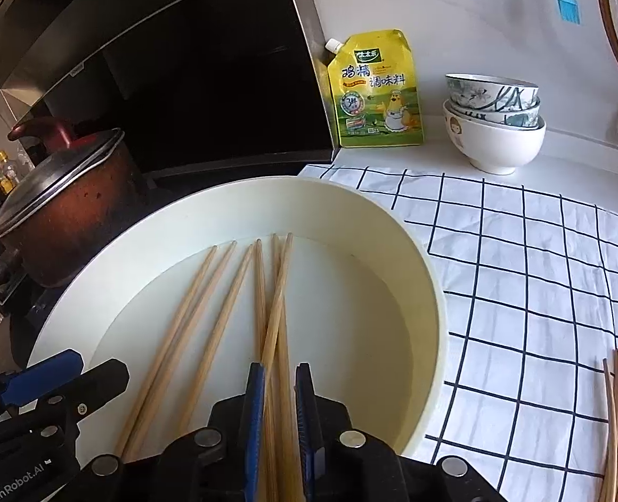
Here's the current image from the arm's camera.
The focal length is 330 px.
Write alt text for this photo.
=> A robot gripper reaches into a large pale basin holding wooden chopsticks, beside a checked cloth on a kitchen counter.
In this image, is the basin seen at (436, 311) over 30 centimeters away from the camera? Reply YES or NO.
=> NO.
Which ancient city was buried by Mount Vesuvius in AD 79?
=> Pompeii was buried when Mount Vesuvius erupted in AD 79, as was nearby Herculaneum.
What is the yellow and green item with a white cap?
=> It is a pouch of seasoning with Chinese writing on it.
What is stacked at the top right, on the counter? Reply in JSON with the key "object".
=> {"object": "bowls"}
